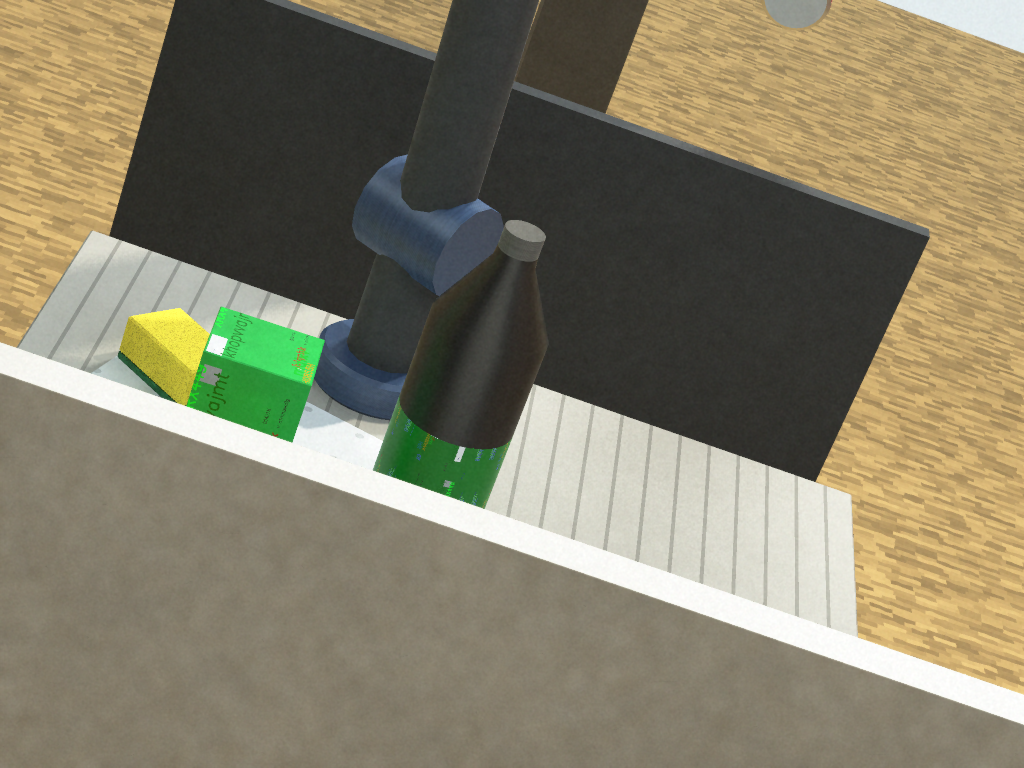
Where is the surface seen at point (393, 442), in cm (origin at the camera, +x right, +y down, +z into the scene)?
(-8.6, 4.2, 173.2)

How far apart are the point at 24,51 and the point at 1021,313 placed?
2010 millimetres

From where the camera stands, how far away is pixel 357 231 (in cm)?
198.2

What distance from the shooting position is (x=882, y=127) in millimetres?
5454

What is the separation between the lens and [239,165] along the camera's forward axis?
7.588 feet

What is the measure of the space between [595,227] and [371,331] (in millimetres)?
378

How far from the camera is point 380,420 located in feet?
6.605

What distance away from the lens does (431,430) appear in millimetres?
1704

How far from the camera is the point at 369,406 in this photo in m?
2.003

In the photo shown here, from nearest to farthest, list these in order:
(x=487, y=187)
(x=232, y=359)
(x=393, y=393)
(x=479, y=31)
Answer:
1. (x=232, y=359)
2. (x=479, y=31)
3. (x=393, y=393)
4. (x=487, y=187)

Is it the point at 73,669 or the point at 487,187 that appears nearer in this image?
the point at 73,669

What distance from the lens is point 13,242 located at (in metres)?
3.706

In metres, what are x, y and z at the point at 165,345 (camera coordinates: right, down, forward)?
(-0.278, -0.031, 1.920)

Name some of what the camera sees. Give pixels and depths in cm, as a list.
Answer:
- bottle (471, 375): 167.8 cm

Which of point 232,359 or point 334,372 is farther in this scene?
point 334,372

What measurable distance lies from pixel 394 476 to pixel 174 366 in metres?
0.268

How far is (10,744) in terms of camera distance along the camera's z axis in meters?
0.933

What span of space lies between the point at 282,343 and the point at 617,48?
2141 mm
